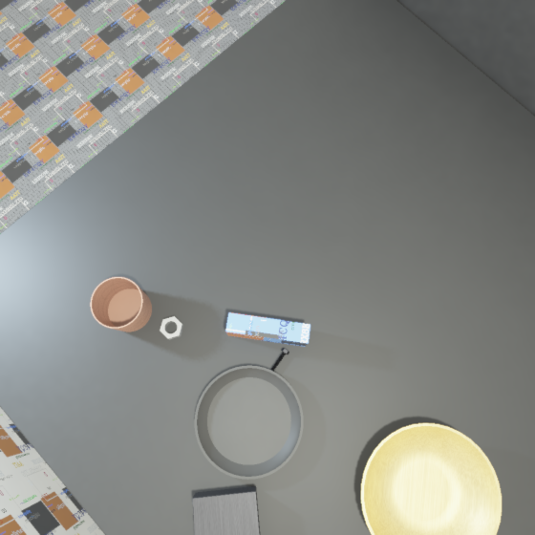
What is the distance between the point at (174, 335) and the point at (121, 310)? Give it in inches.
3
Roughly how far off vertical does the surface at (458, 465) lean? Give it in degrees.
56
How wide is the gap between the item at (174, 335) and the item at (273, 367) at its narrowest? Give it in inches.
5
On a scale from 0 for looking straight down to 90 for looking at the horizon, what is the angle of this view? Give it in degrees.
13
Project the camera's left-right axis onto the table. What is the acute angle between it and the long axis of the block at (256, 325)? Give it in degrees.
8
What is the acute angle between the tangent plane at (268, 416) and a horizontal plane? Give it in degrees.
0
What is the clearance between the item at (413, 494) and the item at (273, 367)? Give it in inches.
6
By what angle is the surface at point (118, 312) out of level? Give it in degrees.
0
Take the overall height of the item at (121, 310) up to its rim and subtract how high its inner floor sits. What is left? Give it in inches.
2
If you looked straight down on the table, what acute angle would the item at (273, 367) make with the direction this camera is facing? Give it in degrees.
32
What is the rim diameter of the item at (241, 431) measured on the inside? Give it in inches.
5
